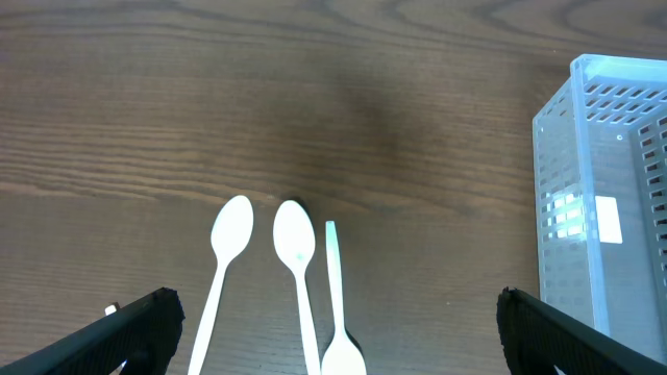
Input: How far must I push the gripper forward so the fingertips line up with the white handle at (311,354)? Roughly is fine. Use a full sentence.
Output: The approach-axis offset between the TCP and the white handle at (311,354) is 13 cm.
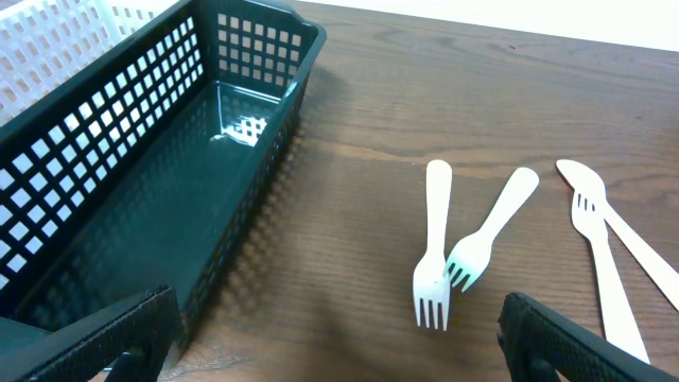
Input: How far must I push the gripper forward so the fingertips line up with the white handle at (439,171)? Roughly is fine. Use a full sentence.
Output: The approach-axis offset between the TCP and the white handle at (439,171) is 23 cm.
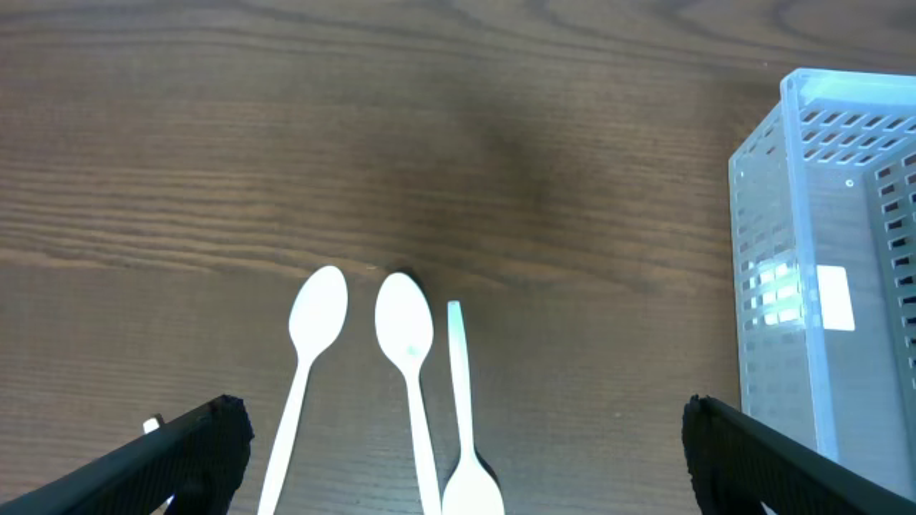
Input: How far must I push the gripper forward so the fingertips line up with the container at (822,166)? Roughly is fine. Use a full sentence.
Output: The approach-axis offset between the TCP and the container at (822,166) is 27 cm.
